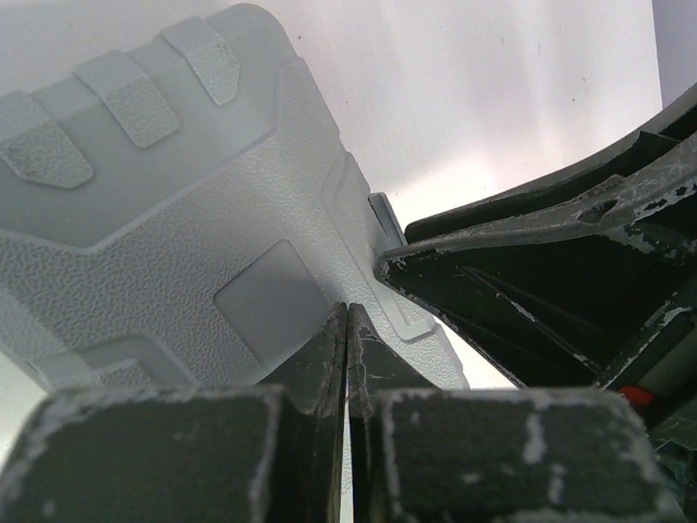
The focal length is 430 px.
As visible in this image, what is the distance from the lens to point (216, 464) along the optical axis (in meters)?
0.031

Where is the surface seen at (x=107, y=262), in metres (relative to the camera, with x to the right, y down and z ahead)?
(-0.067, 0.000, 0.115)

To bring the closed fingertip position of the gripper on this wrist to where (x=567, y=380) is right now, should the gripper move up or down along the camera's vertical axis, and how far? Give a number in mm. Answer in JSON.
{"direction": "down", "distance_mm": 19}

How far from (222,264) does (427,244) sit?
7.0cm

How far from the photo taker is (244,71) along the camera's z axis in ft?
0.436

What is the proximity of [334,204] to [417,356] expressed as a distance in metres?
0.076

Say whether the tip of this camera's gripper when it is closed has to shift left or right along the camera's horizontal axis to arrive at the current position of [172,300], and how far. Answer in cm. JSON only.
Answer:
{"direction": "left", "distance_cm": 5.1}

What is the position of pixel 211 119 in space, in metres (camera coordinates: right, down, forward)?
(-0.042, -0.043, 0.128)

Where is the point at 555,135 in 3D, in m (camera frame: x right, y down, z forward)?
(0.158, -0.098, 0.326)

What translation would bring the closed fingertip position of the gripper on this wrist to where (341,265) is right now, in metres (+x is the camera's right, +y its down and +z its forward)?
(-0.002, -0.017, 0.009)

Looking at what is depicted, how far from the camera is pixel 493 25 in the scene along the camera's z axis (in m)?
0.273

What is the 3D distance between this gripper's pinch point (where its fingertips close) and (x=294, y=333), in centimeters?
1.9

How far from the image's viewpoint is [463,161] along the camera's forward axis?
261mm

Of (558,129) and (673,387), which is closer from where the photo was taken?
(673,387)

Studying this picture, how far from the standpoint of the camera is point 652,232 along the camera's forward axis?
0.328 ft

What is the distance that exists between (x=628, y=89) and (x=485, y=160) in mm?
246

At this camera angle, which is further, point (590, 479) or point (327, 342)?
point (327, 342)

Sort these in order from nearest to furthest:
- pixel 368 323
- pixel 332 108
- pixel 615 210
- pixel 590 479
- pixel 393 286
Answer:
pixel 590 479 → pixel 615 210 → pixel 368 323 → pixel 393 286 → pixel 332 108

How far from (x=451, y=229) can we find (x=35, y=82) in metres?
0.146

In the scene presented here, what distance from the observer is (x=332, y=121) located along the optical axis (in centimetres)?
15.4

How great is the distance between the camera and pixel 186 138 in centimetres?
12.4

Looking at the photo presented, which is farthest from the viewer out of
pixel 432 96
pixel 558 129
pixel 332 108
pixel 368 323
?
pixel 558 129

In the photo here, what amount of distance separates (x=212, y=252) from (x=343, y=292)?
0.051 metres

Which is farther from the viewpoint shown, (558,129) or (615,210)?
(558,129)

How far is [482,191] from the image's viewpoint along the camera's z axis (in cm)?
27.4

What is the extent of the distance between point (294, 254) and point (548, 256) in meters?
0.080

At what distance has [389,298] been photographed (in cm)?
17.3
